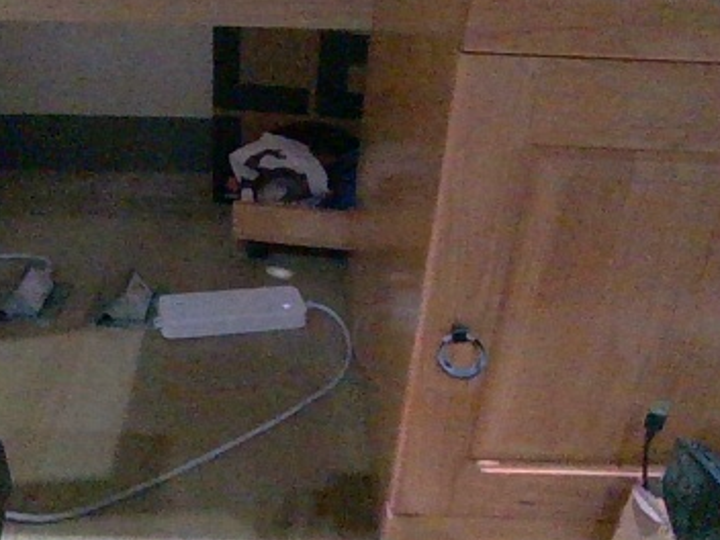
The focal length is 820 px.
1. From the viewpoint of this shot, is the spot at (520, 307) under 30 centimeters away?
Nope.
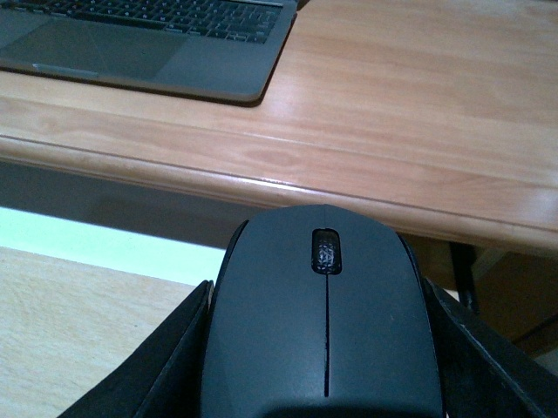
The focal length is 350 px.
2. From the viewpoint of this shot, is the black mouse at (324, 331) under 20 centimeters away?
Yep.
